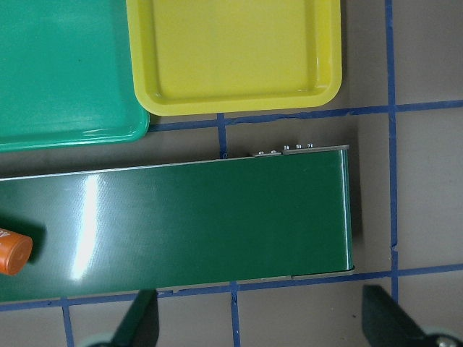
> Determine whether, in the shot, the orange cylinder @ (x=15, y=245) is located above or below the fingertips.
In the shot, the orange cylinder @ (x=15, y=245) is above the fingertips.
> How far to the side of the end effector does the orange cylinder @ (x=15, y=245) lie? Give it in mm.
I need to move sideways to line up with the orange cylinder @ (x=15, y=245), and the move is 257 millimetres to the left.
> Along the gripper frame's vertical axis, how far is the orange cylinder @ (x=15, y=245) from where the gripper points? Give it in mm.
The up/down offset of the orange cylinder @ (x=15, y=245) from the tool axis, in the tool frame, is 47 millimetres down.
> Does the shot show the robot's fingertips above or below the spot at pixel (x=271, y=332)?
In the shot, the robot's fingertips are above the spot at pixel (x=271, y=332).
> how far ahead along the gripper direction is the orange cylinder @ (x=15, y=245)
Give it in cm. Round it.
The axial distance from the jaws to the orange cylinder @ (x=15, y=245) is 21 centimetres.
